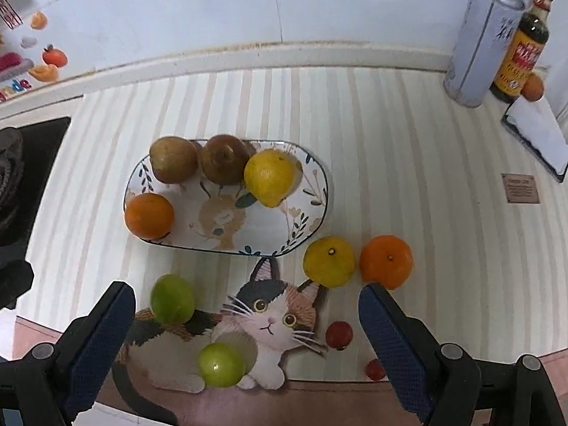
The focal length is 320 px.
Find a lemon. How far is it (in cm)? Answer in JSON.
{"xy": [328, 264], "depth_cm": 31.5}
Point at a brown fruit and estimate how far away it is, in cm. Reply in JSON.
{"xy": [172, 156], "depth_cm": 39.6}
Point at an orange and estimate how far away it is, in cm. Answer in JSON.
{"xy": [385, 262], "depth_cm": 31.0}
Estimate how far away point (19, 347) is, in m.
0.389
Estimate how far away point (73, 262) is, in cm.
43.5
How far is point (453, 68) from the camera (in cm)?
39.2
